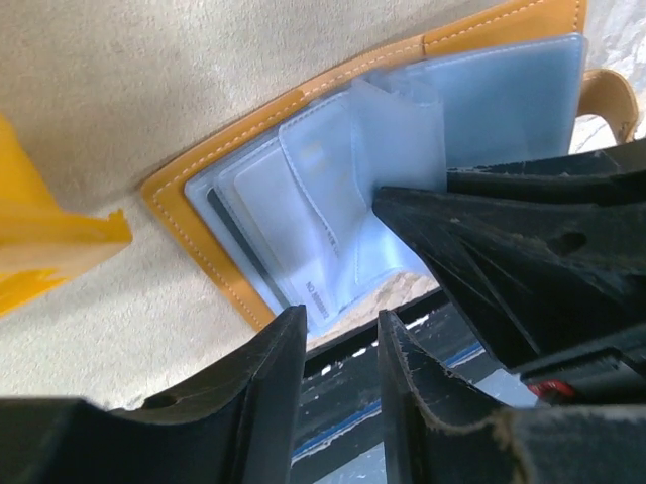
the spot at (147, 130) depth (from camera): 5 inches.
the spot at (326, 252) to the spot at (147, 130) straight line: 3 inches.
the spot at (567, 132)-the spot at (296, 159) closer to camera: The spot at (296, 159).
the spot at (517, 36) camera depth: 6 inches.
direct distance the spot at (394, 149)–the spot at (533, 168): 2 inches.
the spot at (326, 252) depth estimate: 7 inches.
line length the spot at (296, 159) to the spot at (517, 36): 4 inches.
